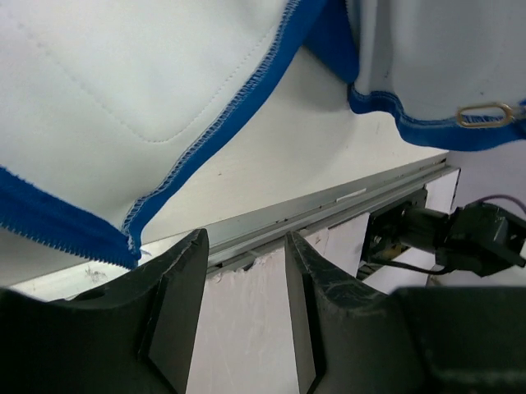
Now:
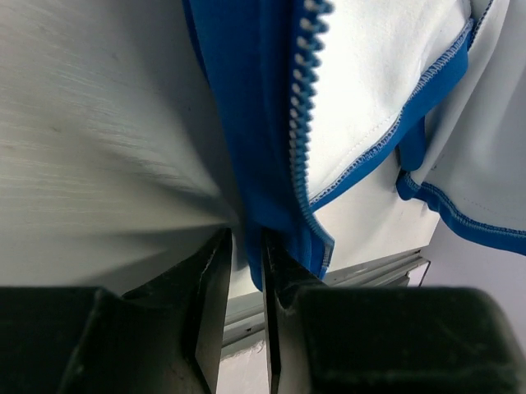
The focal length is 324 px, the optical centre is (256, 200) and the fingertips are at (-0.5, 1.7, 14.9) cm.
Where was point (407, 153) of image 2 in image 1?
[337, 65]
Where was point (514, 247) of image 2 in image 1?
[447, 141]
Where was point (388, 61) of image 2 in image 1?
out of view
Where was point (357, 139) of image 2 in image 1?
[226, 73]
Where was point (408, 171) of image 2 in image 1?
[352, 84]
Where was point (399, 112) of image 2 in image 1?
[274, 32]
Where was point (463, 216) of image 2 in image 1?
[407, 117]
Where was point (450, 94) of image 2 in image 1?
out of view
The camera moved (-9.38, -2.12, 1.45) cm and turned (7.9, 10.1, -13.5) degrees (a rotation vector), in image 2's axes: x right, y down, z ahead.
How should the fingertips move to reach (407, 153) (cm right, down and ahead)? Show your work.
Same point in image 1: (337, 65)
Lens distortion: small
With the camera's turn undone = (337, 65) rotated by (-7.9, -10.1, 13.5) degrees = (298, 132)
Disparity in x = 298 - 407 = -109 px
Pixels from centre = 298 - 256 = 42 px
Depth = (focal length * move right - pixels from centre * move ahead) / disparity = (324 * (-9.38) - 42 * 1.45) / (-109) = (-3039.12 - 60.9) / (-109) = -3100.02 / (-109) = 28.4 cm
Right of the camera = (x - centre x) * depth / focal length = (407 - 256) * 28.4 / 324 = 13.2 cm
Down from the camera = (y - centre y) * depth / focal length = (153 - 200) * 28.4 / 324 = -4.1 cm
From the fingertips = (right, down, depth) - fingertips = (13.2, -4.1, 28.4) - (-0.5, 1.7, 14.9) = (13.7, -5.8, 13.5) cm
Would closing now pinch that exact spot? no
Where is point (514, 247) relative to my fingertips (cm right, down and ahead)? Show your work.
Same point in image 1: (447, 141)
Lens distortion: small
With the camera's turn undone = (447, 141) rotated by (-7.9, -10.1, 13.5) degrees = (379, 225)
Disparity in x = 379 - 514 = -135 px
Pixels from centre = 379 - 256 = 123 px
Depth = (focal length * move right - pixels from centre * move ahead) / disparity = (324 * (-9.38) - 123 * 1.45) / (-135) = (-3039.12 - 178.35) / (-135) = -3217.47 / (-135) = 23.8 cm
Right of the camera: about 19.2 cm
Down from the camera: about 3.6 cm
From the fingertips = (right, down, depth) - fingertips = (19.2, 3.6, 23.8) - (-0.5, 1.7, 14.9) = (19.7, 1.9, 8.9) cm
Would closing now pinch that exact spot? no
